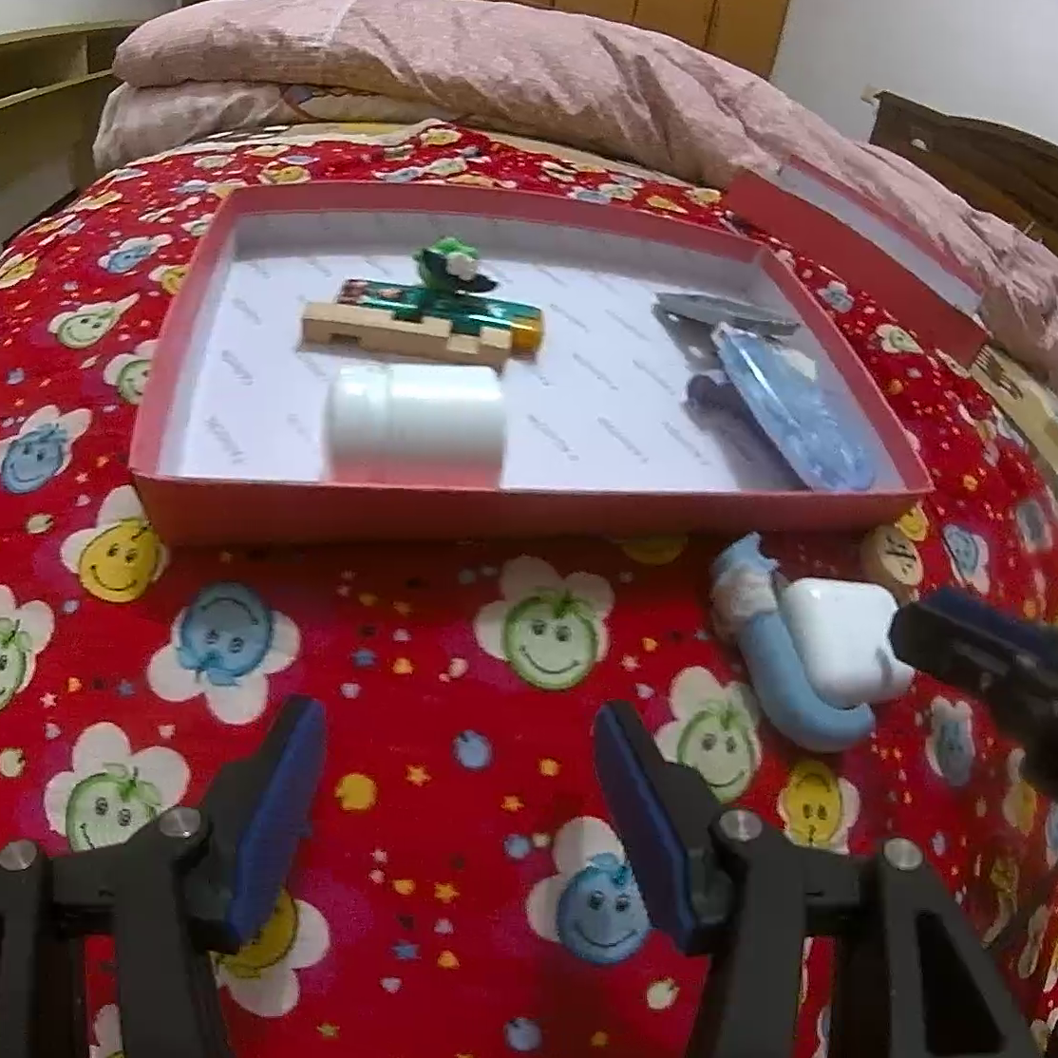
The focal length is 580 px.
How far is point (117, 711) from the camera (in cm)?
12.8
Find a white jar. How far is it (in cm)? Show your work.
Location: (397, 423)
Edges: (325, 421), (504, 427)
Size in the image = √((504 − 325)² + (427 − 421)²) = 179 px
Real size ≈ 4.3 cm
Depth = focal length × real size ÷ size in the image = 580 × 4.3 ÷ 179 = 13.9 cm
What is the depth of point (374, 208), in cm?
22.8
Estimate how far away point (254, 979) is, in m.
0.102
